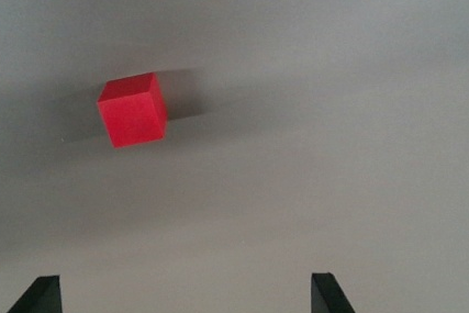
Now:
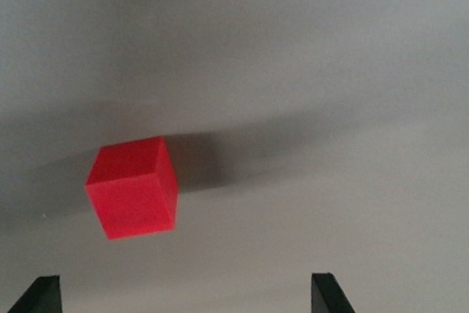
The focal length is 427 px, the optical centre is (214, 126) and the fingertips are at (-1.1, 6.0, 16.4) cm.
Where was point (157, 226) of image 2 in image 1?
[151, 137]
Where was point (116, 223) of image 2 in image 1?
[121, 133]
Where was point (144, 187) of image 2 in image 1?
[141, 102]
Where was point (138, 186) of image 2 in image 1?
[136, 101]
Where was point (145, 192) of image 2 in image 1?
[142, 107]
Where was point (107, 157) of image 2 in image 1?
[112, 86]
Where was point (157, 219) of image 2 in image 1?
[151, 130]
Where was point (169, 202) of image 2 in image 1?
[160, 118]
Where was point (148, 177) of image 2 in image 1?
[144, 94]
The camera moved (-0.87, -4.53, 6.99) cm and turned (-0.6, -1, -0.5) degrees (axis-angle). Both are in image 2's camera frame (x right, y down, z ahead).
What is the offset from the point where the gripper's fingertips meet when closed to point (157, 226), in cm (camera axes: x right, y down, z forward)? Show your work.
Match in image 1: (151, 137)
Lens distortion: small
Corrected for the turn = (151, 137) rotated by (0.6, 1, 0.5) degrees = (159, 132)
Parallax in y = 132 − 226 = -94 px
Pixels from centre = 132 − 126 = 6 px
Depth = (focal length × move down − pixels from centre × move ahead) ÷ parallax = (427 × (-4.53) − 6 × 6.99) ÷ (-94) = (-1934.31 − 41.94) ÷ (-94) = -1976.25 ÷ (-94) = 21.0 cm
Right of the camera = (x − centre x) × depth ÷ focal length = (157 − 214) × 21.0 ÷ 427 = -2.8 cm
Down from the camera = (y − centre y) × depth ÷ focal length = (226 − 126) × 21.0 ÷ 427 = 4.9 cm
Offset = (right, down, depth) − fingertips = (-2.8, 4.9, 21.0) − (-1.1, 6.0, 16.4) = (-1.7, -1.1, 4.6) cm
Between the fingers? no
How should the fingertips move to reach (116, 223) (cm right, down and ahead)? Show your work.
Match in image 1: (121, 133)
Lens distortion: small
Corrected for the turn = (121, 133) rotated by (0.6, 1, 0.5) degrees = (129, 128)
Parallax in y = 128 − 223 = -95 px
Pixels from centre = 128 − 126 = 2 px
Depth = (focal length × move down − pixels from centre × move ahead) ÷ parallax = (427 × (-4.53) − 2 × 6.99) ÷ (-95) = (-1934.31 − 13.98) ÷ (-95) = -1948.29 ÷ (-95) = 20.5 cm
Right of the camera = (x − centre x) × depth ÷ focal length = (116 − 214) × 20.5 ÷ 427 = -4.7 cm
Down from the camera = (y − centre y) × depth ÷ focal length = (223 − 126) × 20.5 ÷ 427 = 4.7 cm
Offset = (right, down, depth) − fingertips = (-4.7, 4.7, 20.5) − (-1.1, 6.0, 16.4) = (-3.6, -1.3, 4.1) cm
Between the fingers? no
